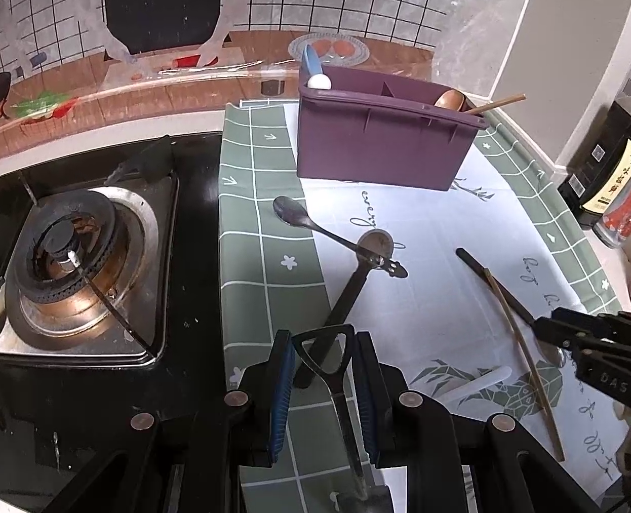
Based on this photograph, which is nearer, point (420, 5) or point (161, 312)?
point (161, 312)

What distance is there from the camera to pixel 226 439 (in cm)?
5.9

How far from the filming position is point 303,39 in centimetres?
35.2

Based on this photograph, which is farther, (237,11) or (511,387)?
(237,11)

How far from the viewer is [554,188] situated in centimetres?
34.9

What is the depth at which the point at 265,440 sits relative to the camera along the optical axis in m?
0.065

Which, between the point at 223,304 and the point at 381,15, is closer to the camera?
the point at 223,304

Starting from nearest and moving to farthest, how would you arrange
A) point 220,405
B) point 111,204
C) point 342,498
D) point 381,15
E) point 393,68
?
1. point 220,405
2. point 342,498
3. point 111,204
4. point 381,15
5. point 393,68

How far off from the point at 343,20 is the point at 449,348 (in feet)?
1.370

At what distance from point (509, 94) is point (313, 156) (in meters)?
0.403

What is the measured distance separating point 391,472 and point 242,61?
0.482m

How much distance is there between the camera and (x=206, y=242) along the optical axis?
255 millimetres

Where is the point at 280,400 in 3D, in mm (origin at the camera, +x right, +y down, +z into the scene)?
(-10, 40, 79)

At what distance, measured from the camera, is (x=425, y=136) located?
28.2cm

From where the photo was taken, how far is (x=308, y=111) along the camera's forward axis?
0.260 metres

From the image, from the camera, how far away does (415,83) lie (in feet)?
1.003

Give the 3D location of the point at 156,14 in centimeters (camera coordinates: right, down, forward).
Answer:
(-20.7, -31.1, 27.1)

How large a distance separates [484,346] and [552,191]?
0.949 ft

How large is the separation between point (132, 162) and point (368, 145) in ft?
0.739

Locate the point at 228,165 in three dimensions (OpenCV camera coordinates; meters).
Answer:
(-0.092, -0.096, 0.311)

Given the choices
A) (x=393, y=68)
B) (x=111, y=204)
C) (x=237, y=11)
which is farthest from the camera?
(x=393, y=68)

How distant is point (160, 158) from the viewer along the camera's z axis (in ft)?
0.869

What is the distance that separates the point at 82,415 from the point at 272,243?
210 millimetres
